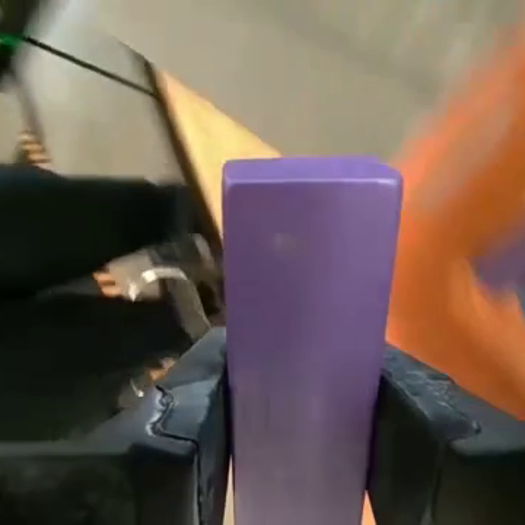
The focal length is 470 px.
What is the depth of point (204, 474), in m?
0.061
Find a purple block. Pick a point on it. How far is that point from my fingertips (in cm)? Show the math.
Where the fingertips would meet: pixel (292, 344), depth ≈ 10.9 cm
Purple block: pixel (311, 321), depth ≈ 7.5 cm
Ahead = object depth - fingertip depth = 7.5 - 10.9 = -3.4 cm
Right of the fingertips ≈ 0.0 cm
Down from the fingertips ≈ -0.9 cm
Distance = √(ahead² + right² + down²) = √((-3.4)² + 0.0² + (-0.9)²) = 3.5 cm
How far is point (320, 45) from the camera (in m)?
0.333
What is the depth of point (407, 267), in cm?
30.1
